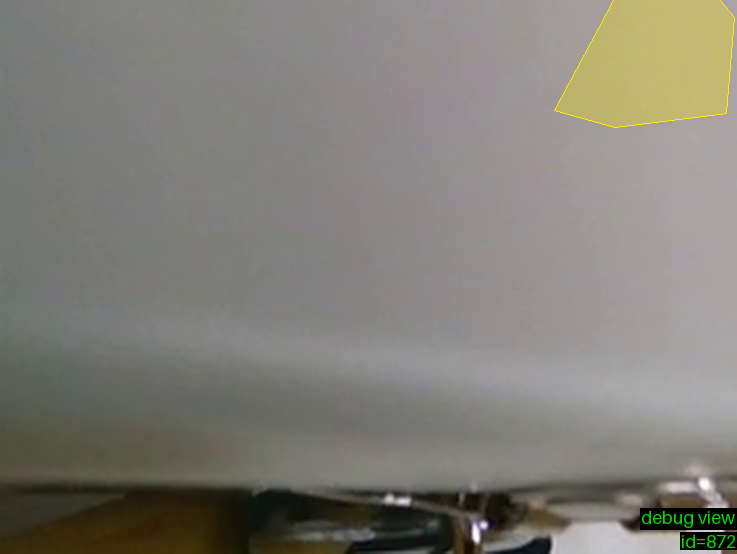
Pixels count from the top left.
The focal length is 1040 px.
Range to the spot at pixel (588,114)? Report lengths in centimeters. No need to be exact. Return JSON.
{"answer_cm": 4}

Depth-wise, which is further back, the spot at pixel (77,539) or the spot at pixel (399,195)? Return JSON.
{"answer": "spot at pixel (77,539)"}

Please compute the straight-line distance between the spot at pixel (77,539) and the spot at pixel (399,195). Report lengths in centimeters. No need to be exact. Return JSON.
{"answer_cm": 6}

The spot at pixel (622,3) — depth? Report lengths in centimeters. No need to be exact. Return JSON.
{"answer_cm": 4}

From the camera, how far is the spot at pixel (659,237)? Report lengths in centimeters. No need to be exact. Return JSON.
{"answer_cm": 4}

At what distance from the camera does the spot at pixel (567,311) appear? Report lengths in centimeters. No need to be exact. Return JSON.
{"answer_cm": 4}

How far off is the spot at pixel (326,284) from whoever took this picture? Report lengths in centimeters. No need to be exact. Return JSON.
{"answer_cm": 4}

